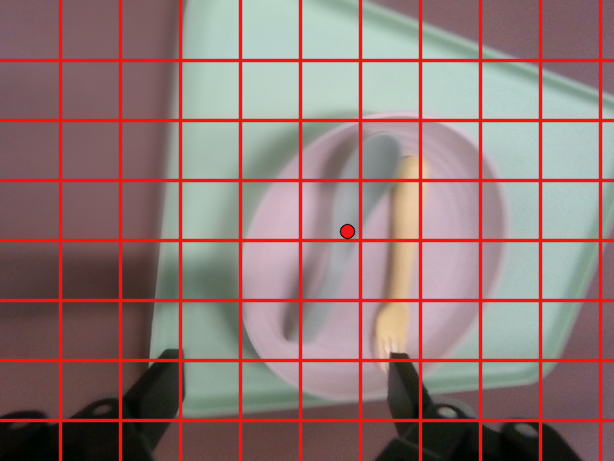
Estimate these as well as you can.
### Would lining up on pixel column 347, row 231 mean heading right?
yep

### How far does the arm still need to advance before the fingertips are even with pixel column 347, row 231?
approx. 0.065 m

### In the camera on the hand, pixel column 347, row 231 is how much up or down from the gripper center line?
up 0.058 m

